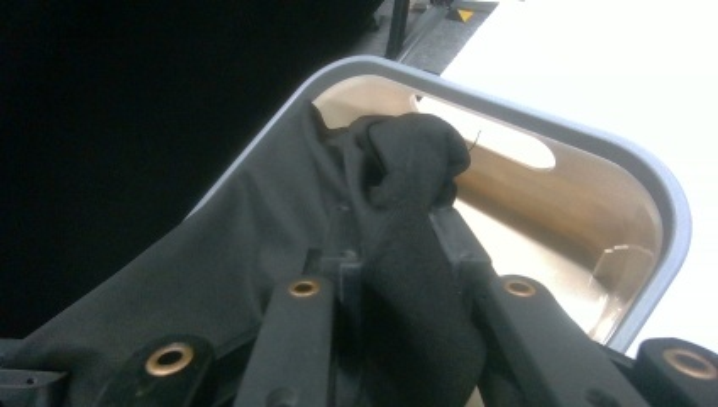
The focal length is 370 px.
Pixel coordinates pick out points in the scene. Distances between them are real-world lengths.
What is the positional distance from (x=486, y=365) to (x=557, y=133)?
0.366ft

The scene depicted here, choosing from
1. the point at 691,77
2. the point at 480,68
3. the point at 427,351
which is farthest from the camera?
the point at 480,68

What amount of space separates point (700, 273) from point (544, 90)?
0.462 feet

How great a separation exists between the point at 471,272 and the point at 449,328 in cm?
1.5

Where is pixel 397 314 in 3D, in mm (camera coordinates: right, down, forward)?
(7, 22, 71)

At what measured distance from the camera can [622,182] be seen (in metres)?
0.135

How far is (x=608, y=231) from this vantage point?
0.545ft

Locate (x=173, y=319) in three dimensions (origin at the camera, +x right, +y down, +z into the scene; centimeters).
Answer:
(-8.0, 5.0, 15.9)

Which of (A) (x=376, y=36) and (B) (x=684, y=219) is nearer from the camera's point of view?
(B) (x=684, y=219)

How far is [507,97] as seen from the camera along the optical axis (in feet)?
0.868

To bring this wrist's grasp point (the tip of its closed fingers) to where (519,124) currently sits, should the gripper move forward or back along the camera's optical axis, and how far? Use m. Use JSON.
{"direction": "forward", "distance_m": 0.044}

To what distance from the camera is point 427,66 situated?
3.987 ft

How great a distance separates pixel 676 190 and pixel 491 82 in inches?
7.19

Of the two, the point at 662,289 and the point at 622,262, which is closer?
the point at 662,289

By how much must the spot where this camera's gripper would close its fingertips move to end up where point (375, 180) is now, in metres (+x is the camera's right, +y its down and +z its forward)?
(-0.004, -0.014, 0.001)

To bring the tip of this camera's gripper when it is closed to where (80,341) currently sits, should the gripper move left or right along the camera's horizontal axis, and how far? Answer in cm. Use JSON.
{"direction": "left", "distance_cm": 12.3}

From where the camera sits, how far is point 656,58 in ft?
0.760

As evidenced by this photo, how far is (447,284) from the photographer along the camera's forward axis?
0.075m

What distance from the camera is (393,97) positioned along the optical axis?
217 mm

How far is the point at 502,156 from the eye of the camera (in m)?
0.189

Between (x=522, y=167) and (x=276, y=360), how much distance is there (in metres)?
0.164

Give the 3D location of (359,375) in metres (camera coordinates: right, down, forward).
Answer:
(0.000, 0.035, 0.075)

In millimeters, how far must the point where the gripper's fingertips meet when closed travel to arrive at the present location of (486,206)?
136

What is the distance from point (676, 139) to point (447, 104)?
0.448 feet

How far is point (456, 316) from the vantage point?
7.0 centimetres

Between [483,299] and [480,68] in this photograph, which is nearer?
[483,299]

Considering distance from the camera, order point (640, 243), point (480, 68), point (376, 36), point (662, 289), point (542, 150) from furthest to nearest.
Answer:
point (376, 36) > point (480, 68) > point (542, 150) > point (640, 243) > point (662, 289)
